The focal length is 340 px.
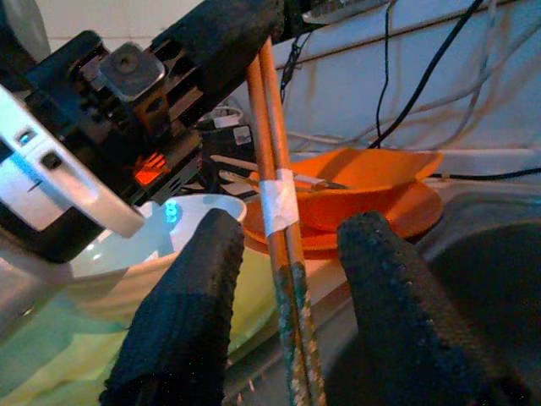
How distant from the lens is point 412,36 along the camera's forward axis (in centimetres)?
44.1

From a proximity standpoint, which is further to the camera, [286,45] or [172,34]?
[286,45]

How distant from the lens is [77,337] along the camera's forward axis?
0.825ft

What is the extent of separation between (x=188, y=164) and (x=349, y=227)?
0.259 ft

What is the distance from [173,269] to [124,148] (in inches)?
2.65

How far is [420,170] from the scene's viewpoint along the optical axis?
0.310 meters

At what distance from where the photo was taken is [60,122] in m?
0.114

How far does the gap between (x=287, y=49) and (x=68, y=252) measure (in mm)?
533

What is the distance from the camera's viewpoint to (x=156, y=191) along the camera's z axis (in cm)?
14.5

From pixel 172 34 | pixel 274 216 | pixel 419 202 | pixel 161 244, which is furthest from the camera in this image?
pixel 419 202

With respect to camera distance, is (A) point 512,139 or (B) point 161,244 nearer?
(B) point 161,244

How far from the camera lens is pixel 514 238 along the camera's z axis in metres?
0.318

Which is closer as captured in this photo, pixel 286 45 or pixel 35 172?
pixel 35 172

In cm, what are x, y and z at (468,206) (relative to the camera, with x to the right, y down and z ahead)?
(21.8, 0.7, 36.6)

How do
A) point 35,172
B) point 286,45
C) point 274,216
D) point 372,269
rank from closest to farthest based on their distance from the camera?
point 372,269 < point 35,172 < point 274,216 < point 286,45

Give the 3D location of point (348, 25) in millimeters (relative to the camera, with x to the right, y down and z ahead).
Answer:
(116, -252, 488)

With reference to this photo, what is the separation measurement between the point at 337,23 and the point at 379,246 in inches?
19.82

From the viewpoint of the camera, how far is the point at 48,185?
115 millimetres

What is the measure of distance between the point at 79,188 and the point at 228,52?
8.1 centimetres

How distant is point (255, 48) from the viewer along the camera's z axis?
0.512 feet

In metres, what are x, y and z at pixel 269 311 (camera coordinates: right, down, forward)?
(0.001, 0.075, 0.230)

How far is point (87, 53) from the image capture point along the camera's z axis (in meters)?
0.123

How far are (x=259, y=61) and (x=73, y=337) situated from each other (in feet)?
0.778
